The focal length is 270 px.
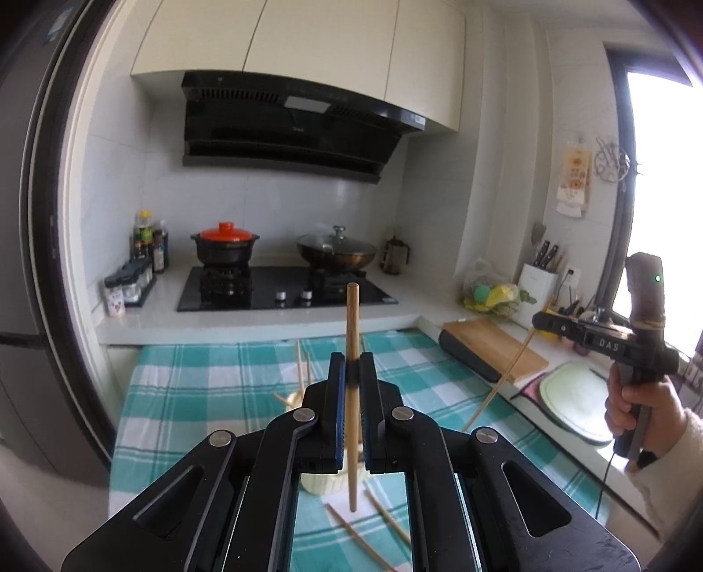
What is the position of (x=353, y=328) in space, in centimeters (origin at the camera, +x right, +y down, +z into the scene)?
(0.2, 1.9, 14.0)

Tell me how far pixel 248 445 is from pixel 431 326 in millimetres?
857

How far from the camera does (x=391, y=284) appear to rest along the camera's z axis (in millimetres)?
1183

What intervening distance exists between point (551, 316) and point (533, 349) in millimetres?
712

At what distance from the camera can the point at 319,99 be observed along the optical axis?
730mm

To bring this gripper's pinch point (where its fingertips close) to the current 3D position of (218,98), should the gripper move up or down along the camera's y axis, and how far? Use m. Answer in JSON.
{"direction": "up", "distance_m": 0.689}

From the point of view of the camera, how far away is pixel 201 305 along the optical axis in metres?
0.719

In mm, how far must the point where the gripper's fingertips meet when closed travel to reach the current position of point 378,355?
639

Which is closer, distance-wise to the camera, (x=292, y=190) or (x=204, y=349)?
(x=204, y=349)

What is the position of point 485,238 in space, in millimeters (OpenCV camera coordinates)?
(595, -232, 1066)

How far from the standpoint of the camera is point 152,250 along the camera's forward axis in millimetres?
855

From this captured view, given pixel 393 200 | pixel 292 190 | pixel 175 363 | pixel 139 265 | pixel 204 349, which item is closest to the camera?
pixel 175 363

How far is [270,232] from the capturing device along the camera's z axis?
1.179 metres

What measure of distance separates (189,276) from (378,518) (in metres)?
0.967

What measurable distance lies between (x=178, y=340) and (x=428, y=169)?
3.986ft

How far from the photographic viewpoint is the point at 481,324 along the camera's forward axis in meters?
0.861

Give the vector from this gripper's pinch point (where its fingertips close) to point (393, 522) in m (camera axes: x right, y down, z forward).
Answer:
(0.066, 0.309, 0.162)

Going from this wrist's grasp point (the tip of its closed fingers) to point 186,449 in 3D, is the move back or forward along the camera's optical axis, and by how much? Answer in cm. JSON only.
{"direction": "forward", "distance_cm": 21.7}

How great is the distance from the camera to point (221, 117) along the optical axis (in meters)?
0.744

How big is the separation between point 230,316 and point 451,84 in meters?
1.230

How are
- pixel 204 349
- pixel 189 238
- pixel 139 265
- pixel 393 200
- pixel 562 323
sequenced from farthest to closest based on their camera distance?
pixel 393 200
pixel 189 238
pixel 139 265
pixel 204 349
pixel 562 323

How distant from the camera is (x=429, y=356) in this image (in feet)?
2.557

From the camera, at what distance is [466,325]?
2.726 ft

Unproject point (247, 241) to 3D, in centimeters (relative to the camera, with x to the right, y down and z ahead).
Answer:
(-33.7, -16.3, 84.2)

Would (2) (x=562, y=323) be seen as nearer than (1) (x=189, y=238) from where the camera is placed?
Yes

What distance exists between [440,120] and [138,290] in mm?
1251

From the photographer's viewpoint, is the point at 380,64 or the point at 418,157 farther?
the point at 418,157
